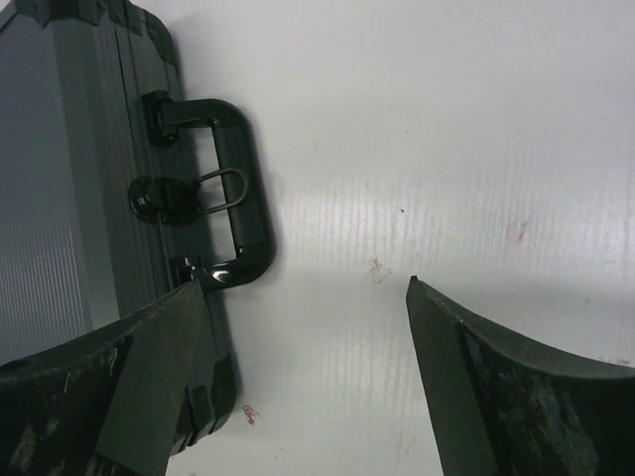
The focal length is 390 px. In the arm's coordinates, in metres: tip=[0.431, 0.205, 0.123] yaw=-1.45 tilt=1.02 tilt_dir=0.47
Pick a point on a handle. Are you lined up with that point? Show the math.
Handle: at (169, 116)
Going straight down, the gripper lands at: (393, 279)
Error right in the image ≈ -0.147 m
Error up in the image ≈ 0.116 m
Image right, in the arm's axes = (cos(yaw), sin(yaw)) = (cos(-1.45), sin(-1.45)) = (0.121, -0.993)
Image up, in the arm's axes = (-sin(yaw), cos(yaw)) = (0.993, 0.121)
Move = error right * image right + error up * image up = -0.147 * (0.121, -0.993) + 0.116 * (0.993, 0.121) = (0.097, 0.160) m
New position = tip + move = (0.431, 0.205) + (0.097, 0.160) = (0.528, 0.365) m
Length of the move = sqrt(0.097^2 + 0.160^2) = 0.187 m
Lined up (within 0.02 m)? 0.187 >= 0.02, so no
